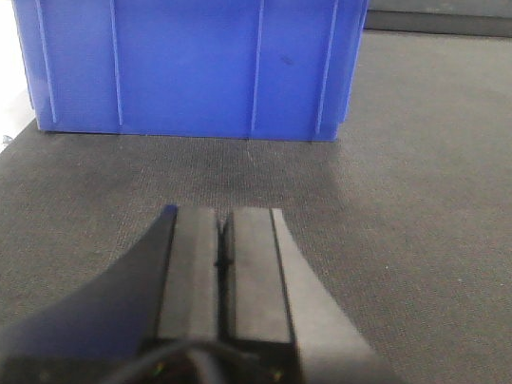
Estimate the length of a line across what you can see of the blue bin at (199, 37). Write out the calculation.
True span ≈ 32.3 cm
Endpoints: (18, 31), (360, 43)
Apparent span = √((360 - 18)² + (43 - 31)²) = 342 px
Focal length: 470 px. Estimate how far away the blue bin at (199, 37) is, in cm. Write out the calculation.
Depth = focal length · true span / apparent span = 470 · 32.3 / 342 = 44.4 cm
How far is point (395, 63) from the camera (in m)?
0.792
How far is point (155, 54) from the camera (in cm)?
45.2
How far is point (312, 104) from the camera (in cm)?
47.2
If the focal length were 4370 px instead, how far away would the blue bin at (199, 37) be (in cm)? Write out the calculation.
Depth = focal length · true span / apparent span = 4370 · 32.3 / 342 = 412.7 cm
